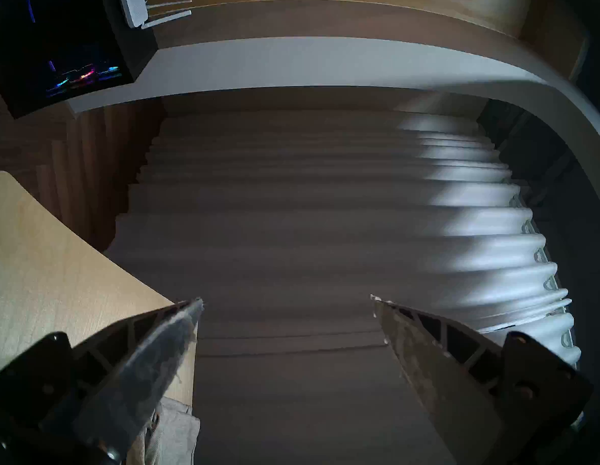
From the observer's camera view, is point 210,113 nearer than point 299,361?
No

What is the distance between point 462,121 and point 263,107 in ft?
5.805

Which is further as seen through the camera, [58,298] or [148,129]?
[148,129]

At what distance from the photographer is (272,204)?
1.472m

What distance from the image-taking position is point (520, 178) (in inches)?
109.92

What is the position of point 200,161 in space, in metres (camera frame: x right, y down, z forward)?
(-0.686, -0.498, 1.661)

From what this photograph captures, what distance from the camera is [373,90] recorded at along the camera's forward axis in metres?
1.911

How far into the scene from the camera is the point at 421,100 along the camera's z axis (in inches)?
78.90

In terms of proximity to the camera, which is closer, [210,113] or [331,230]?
[331,230]

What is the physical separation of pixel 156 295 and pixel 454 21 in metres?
1.904

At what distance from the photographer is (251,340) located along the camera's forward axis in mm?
1086

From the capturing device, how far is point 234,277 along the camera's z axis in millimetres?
1215

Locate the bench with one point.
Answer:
(25, 266)

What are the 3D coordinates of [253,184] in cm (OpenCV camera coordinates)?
(-28.7, -30.3, 153.1)

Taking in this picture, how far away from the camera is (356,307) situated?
1.192 metres

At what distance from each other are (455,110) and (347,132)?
1153 millimetres

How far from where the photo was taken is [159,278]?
118.7 cm

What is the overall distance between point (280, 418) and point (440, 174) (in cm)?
176.8
